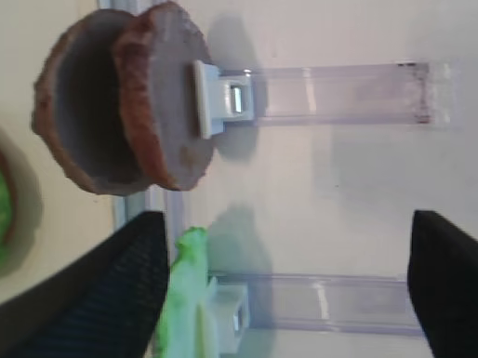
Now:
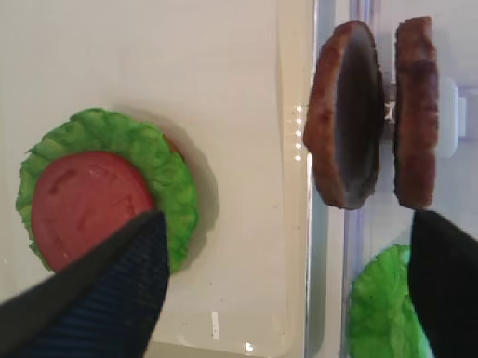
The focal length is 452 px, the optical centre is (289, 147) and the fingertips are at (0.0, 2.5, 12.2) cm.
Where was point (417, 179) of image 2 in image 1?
[146, 159]
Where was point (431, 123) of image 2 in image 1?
[141, 103]
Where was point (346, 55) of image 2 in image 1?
[77, 42]
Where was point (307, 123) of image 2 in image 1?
[34, 110]
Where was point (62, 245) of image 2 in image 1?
out of view
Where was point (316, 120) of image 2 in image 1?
[39, 106]
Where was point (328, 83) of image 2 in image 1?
[49, 69]
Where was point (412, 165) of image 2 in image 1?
[138, 146]
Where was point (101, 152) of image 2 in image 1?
out of view
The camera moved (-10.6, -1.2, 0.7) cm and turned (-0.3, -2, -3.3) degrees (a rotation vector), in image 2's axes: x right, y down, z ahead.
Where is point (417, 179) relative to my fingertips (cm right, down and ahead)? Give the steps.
Same point in image 1: (146, 159)
Lens distortion: small
Without the rotation = (146, 159) rotated by (0.3, 2, 3.3) degrees = (163, 149)
Shift in x = 163 − 417 = -254 px
Pixels from centre = 163 − 289 = -126 px
Depth = (focal length × move right − pixels from centre × move ahead) ÷ shift = (452 × (-10.6) − (-126) × 0.7) ÷ (-254) = (-4791.2 − (-88.2)) ÷ (-254) = -4703 ÷ (-254) = 18.5 cm
Right of the camera = (x − centre x) × depth ÷ focal length = (417 − 289) × 18.5 ÷ 452 = 5.2 cm
Down from the camera = (y − centre y) × depth ÷ focal length = (179 − 147) × 18.5 ÷ 452 = 1.3 cm
From the fingertips = (right, down, depth) − fingertips = (5.2, 1.3, 18.5) − (0.0, 2.5, 12.2) = (5.2, -1.2, 6.3) cm
Would closing now pinch that exact spot? no
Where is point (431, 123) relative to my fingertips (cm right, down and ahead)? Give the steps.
Same point in image 1: (141, 103)
Lens distortion: small
Without the rotation = (141, 103) rotated by (0.3, 2, 3.3) degrees = (161, 93)
Shift in x = 161 − 431 = -270 px
Pixels from centre = 161 − 289 = -128 px
Depth = (focal length × move right − pixels from centre × move ahead) ÷ shift = (452 × (-10.6) − (-128) × 0.7) ÷ (-270) = (-4791.2 − (-89.6)) ÷ (-270) = -4701.6 ÷ (-270) = 17.4 cm
Right of the camera = (x − centre x) × depth ÷ focal length = (431 − 289) × 17.4 ÷ 452 = 5.5 cm
Down from the camera = (y − centre y) × depth ÷ focal length = (123 − 147) × 17.4 ÷ 452 = -0.9 cm
From the fingertips = (right, down, depth) − fingertips = (5.5, -0.9, 17.4) − (0.0, 2.5, 12.2) = (5.5, -3.4, 5.2) cm
Would closing now pinch that exact spot? no
